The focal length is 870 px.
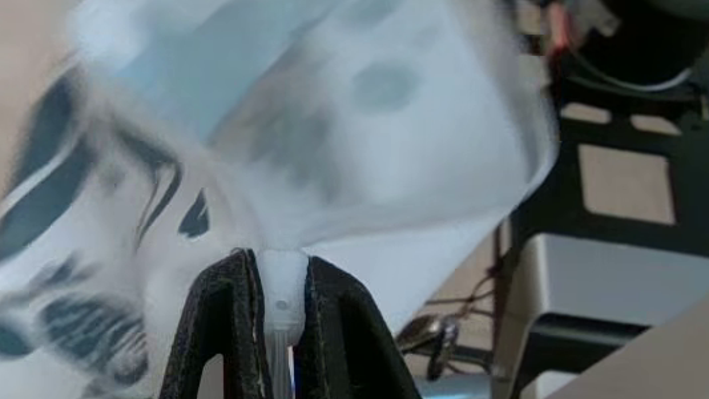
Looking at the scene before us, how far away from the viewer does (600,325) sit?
505 mm

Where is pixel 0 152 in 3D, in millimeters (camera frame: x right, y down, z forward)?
(-115, -16, 273)

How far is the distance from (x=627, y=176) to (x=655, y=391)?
0.230 metres

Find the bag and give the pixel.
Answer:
(281,88)

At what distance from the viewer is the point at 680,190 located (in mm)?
582

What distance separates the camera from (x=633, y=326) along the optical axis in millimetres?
509

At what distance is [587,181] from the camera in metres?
0.570

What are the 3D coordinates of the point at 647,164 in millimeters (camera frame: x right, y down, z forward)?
(180, -19, 591)

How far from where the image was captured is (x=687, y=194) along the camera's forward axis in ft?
1.911

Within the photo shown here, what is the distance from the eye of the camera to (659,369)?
14.81 inches

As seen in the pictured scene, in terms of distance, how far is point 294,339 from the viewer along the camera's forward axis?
11.1 centimetres

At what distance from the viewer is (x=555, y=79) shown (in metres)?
0.598
